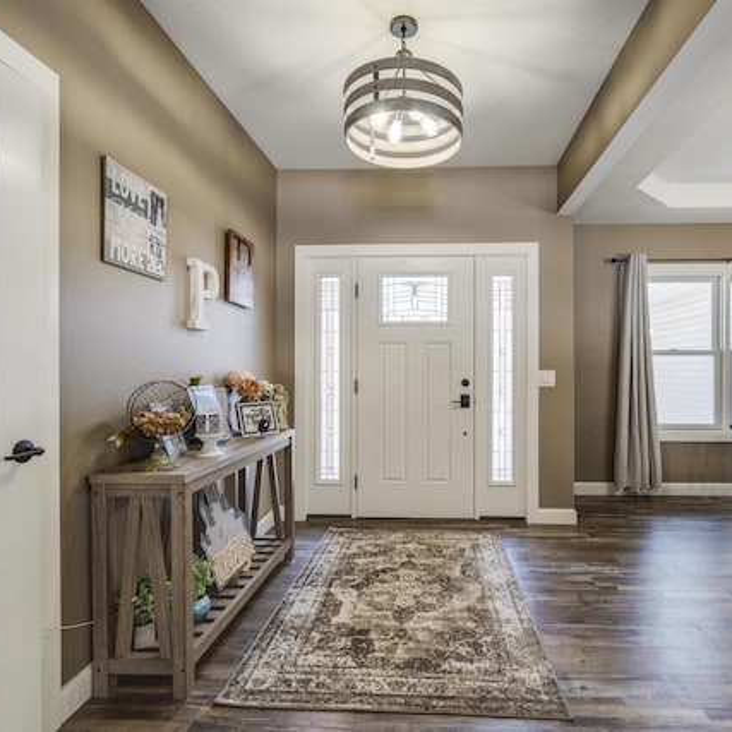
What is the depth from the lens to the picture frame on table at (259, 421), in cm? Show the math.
Edges: (237, 418), (278, 418)
Actual size across the view ≈ 24.5 cm
Size in pixels = 278 - 237 = 41 px
Focal length ≈ 500 px
Distance = focal length × actual size / size in pixels = 500 × 24.5 / 41 = 298.8 cm
